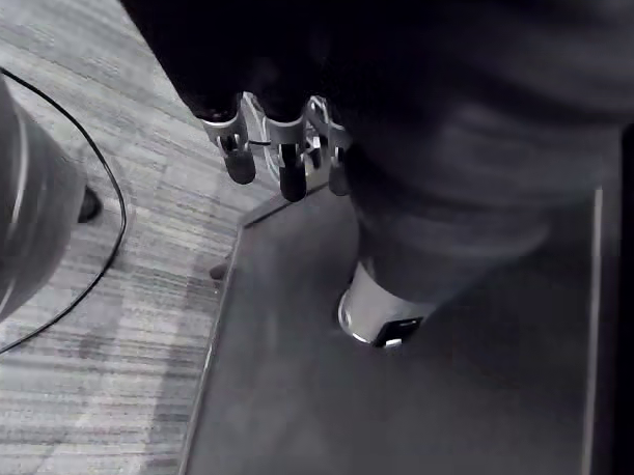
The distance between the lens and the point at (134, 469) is 19.6 inches.
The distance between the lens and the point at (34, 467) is 17.3 inches.
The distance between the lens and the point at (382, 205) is 2.8 inches.
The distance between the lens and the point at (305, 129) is 5.2 inches.
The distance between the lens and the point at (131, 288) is 21.2 inches.
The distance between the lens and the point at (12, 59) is 20.1 inches.
